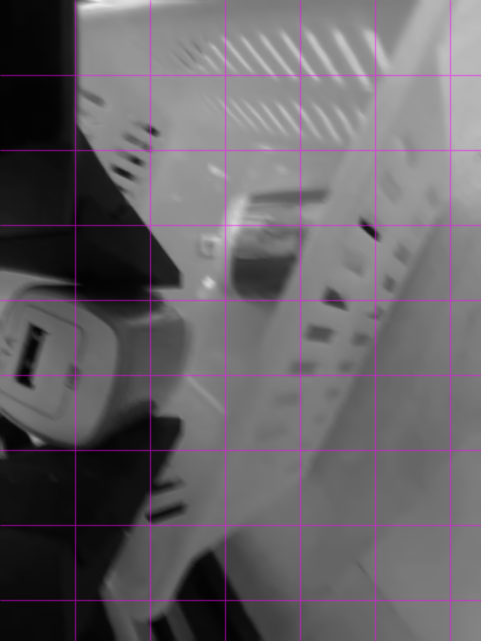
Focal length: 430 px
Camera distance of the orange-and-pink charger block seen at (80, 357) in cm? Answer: ~7.5 cm
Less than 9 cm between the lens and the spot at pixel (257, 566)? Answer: no
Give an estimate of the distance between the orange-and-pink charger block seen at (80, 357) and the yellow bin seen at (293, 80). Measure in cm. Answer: ~8.3 cm
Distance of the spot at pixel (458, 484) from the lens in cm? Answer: ~9.3 cm
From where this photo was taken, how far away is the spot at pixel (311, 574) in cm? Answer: ~10.8 cm
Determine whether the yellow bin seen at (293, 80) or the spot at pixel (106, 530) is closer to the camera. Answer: the spot at pixel (106, 530)
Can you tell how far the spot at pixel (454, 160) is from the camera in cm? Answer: ~10.9 cm
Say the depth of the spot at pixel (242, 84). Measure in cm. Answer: ~11.9 cm
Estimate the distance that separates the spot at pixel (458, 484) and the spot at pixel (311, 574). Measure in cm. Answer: ~4.3 cm
